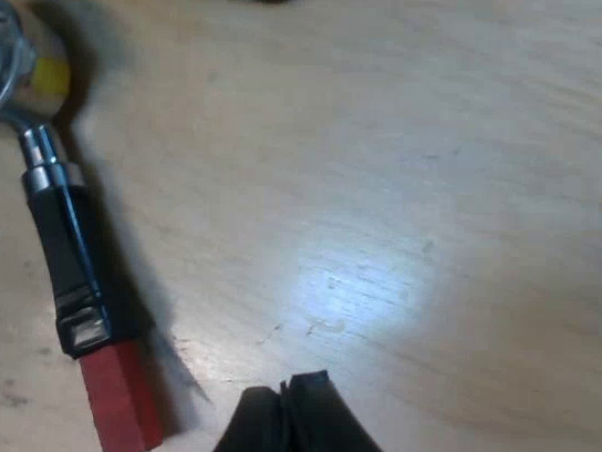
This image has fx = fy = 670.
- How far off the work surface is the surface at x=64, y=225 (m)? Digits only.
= 0.020
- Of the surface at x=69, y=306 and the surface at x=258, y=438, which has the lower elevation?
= surface at x=69, y=306
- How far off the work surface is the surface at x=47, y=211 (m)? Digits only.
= 0.020
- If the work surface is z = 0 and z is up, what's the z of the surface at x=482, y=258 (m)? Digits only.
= 0.000
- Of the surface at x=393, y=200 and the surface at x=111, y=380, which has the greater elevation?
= surface at x=111, y=380
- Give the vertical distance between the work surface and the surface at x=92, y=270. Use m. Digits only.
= 0.020
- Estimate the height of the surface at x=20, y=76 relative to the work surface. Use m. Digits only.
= 0.037
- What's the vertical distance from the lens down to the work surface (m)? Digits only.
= 0.272
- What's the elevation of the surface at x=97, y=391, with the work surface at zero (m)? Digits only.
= 0.023
